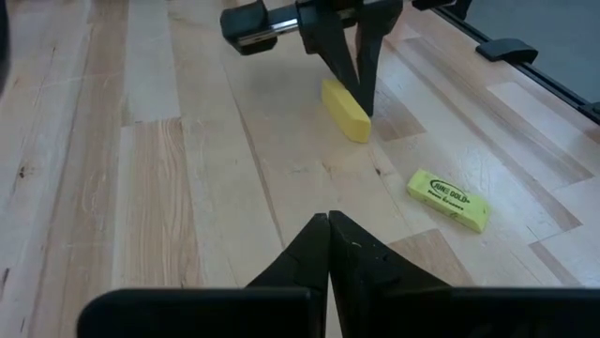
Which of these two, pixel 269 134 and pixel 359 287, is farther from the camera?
pixel 269 134

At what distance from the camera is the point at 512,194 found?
0.660ft

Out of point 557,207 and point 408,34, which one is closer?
point 557,207

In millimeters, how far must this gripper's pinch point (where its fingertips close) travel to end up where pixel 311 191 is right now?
89

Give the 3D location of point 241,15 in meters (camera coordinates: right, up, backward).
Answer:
(-0.045, 0.116, -0.224)

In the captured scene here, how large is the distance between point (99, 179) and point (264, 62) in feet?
0.587

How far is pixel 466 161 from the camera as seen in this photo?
0.220 meters

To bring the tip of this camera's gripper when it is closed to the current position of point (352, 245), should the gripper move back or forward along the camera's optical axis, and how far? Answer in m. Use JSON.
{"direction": "back", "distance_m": 0.032}

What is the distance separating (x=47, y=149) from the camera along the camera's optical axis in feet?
0.703

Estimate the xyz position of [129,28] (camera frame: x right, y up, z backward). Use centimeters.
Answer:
(-19.2, 16.0, -33.6)

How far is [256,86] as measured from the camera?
10.65 inches

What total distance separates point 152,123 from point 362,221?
0.575ft

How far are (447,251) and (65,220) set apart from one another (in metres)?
0.225

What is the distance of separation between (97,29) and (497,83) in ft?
1.380

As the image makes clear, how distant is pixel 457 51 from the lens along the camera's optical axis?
12.78 inches

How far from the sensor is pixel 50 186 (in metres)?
0.194

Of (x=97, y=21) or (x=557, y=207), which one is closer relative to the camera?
(x=557, y=207)

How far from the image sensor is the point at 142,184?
19.7 cm

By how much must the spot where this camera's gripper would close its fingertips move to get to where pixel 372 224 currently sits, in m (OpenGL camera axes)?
(0.033, -0.013, -0.074)

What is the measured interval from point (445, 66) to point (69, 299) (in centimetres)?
34.7

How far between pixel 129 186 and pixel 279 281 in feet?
0.571

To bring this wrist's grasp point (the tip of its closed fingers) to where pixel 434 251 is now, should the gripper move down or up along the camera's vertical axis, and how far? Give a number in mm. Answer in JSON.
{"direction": "down", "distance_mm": 26}

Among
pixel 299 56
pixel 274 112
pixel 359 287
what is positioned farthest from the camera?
pixel 299 56

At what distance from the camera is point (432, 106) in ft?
0.856

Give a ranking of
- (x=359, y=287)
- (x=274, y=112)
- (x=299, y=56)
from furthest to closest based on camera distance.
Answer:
1. (x=299, y=56)
2. (x=274, y=112)
3. (x=359, y=287)

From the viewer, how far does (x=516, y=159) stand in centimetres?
22.3

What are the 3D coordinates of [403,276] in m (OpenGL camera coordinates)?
(0.021, -0.021, -0.062)
